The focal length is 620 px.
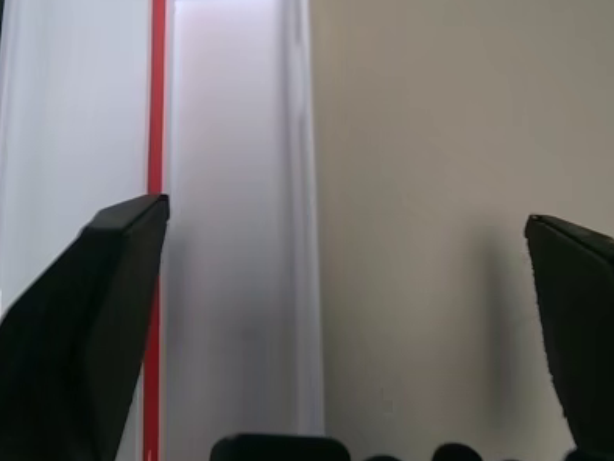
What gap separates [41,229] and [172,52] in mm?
56

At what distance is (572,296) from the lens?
10.3 centimetres

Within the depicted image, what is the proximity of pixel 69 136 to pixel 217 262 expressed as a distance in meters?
0.051

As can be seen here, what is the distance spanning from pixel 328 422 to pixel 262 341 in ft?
0.076

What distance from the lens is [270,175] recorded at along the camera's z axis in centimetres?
14.8

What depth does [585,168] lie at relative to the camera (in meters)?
0.144

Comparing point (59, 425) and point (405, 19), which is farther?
point (405, 19)

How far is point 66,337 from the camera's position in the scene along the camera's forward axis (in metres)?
0.080

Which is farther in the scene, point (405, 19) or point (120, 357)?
point (405, 19)

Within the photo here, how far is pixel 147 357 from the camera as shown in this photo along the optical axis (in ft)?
0.466

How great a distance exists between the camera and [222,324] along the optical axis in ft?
0.469

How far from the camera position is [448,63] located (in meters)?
0.153

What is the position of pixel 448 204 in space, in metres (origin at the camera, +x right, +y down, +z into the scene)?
(0.033, -0.006, 0.146)

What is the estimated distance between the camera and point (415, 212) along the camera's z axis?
0.480 feet

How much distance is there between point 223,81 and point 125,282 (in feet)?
0.246

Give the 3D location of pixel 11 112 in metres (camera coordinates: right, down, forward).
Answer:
(-0.077, -0.031, 0.157)

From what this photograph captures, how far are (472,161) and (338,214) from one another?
0.114 feet

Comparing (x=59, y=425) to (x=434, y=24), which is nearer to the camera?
(x=59, y=425)

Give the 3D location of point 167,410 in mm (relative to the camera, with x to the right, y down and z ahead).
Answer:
(-31, 40, 139)

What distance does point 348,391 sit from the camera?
0.139 m

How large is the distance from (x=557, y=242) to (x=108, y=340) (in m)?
0.077
